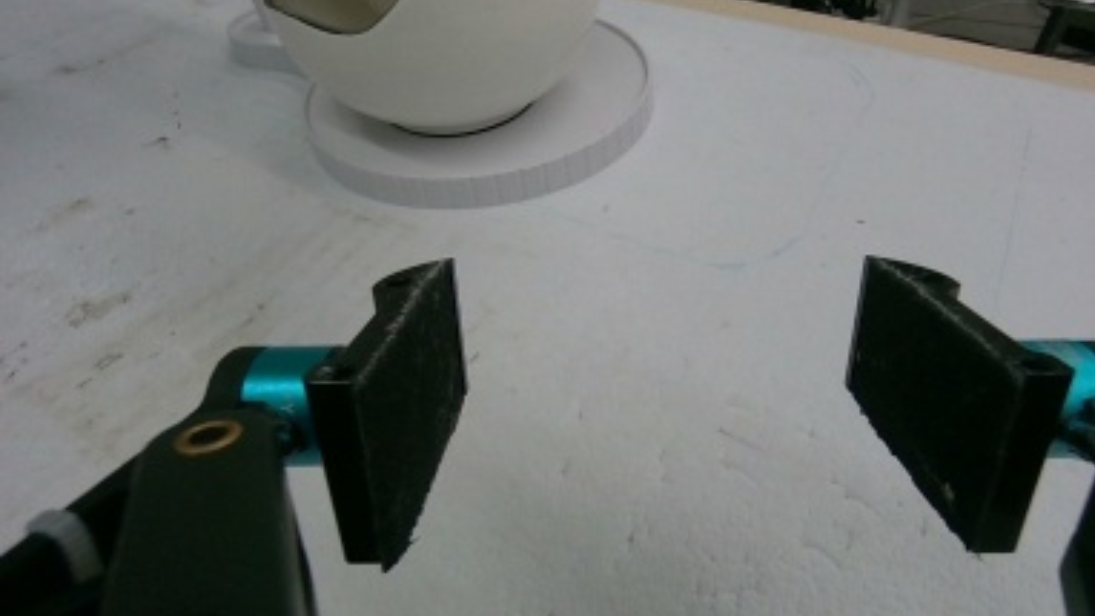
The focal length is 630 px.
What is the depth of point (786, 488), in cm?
17.2
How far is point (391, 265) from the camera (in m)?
0.237
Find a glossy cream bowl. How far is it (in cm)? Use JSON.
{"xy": [437, 58], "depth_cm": 22.0}
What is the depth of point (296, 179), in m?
0.277
